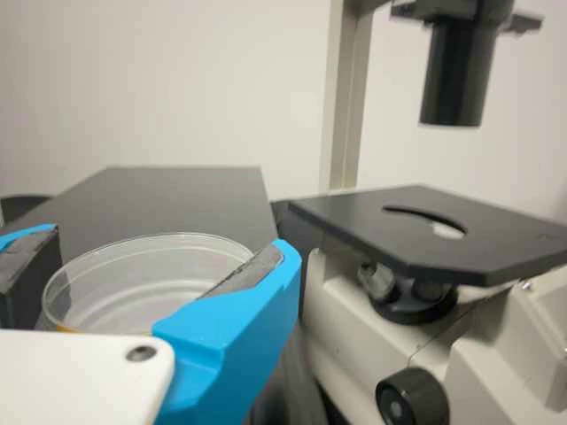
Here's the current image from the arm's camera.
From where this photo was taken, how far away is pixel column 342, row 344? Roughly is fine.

38 cm

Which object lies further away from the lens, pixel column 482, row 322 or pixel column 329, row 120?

pixel column 329, row 120

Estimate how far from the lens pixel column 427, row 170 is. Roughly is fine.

106 cm

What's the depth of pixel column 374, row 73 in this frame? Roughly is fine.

98 cm

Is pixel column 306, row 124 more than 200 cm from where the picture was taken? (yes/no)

no

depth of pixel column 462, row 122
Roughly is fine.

29 cm

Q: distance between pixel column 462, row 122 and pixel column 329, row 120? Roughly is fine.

16 cm

